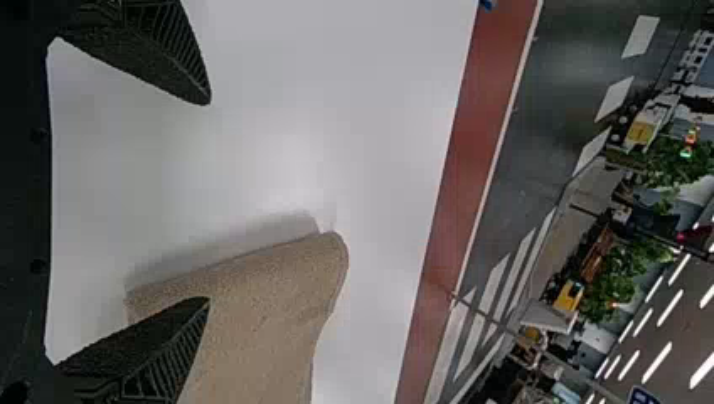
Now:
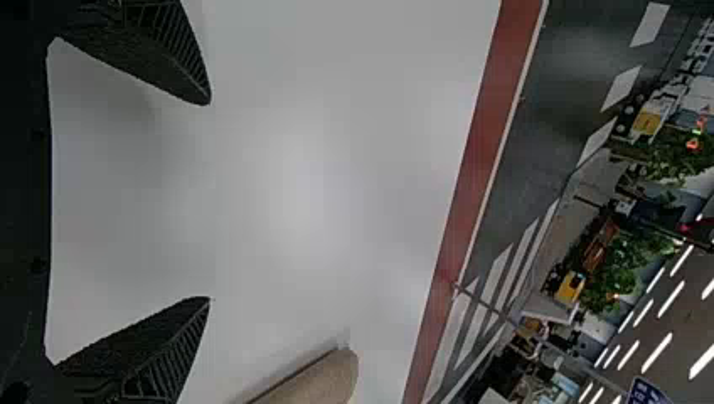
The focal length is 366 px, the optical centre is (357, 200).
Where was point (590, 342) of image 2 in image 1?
[590, 352]
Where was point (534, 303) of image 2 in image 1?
[533, 313]
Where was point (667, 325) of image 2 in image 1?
[667, 334]
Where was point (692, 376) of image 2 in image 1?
[693, 385]
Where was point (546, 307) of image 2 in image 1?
[545, 316]
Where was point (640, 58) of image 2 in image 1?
[632, 69]
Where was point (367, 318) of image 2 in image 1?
[353, 325]
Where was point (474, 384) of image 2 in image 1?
[474, 396]
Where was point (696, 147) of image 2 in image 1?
[690, 155]
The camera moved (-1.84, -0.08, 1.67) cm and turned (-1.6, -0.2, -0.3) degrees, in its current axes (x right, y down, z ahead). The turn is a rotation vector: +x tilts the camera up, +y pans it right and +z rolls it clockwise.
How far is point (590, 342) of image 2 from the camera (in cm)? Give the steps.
In image 1: (590, 352)
Lens distortion: small
Without the rotation = (590, 352) rotated by (1.6, 0.2, 0.3) degrees = (588, 342)
Shift in x = 588 - 590 = -2 px, too small to triangulate
Estimated depth ≈ 923.0 cm
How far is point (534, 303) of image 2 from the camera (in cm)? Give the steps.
In image 1: (533, 313)
Lens distortion: small
Without the rotation = (533, 313) rotated by (1.6, 0.2, 0.3) degrees = (533, 303)
Shift in x = 533 - 534 = -1 px, too small to triangulate
Estimated depth ≈ 658.7 cm
